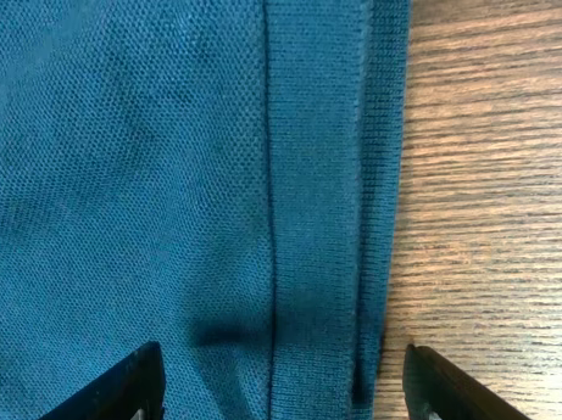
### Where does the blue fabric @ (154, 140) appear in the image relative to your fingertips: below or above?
above

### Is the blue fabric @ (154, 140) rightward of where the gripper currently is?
nope

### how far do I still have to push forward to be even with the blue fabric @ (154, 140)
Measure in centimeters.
1.8

